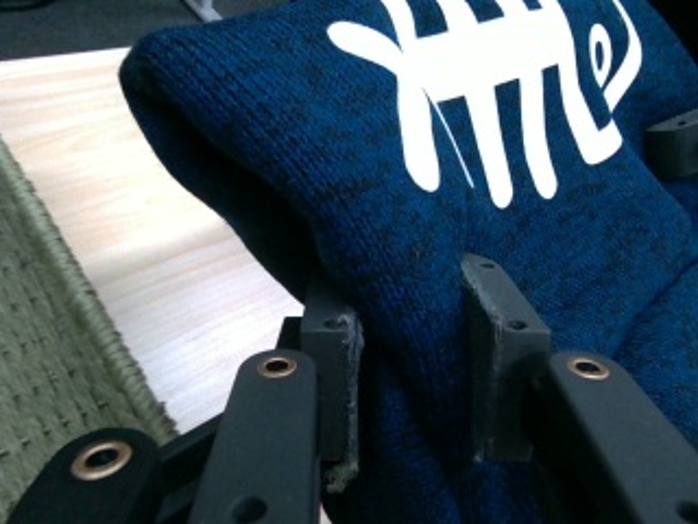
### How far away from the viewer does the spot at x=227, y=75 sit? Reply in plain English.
Roughly 3.0 inches from the viewpoint.

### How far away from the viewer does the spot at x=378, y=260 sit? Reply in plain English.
Roughly 3.1 inches from the viewpoint.

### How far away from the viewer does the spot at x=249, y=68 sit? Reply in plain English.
Roughly 3.0 inches from the viewpoint.

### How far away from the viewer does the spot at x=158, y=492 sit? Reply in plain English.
Roughly 2.4 inches from the viewpoint.

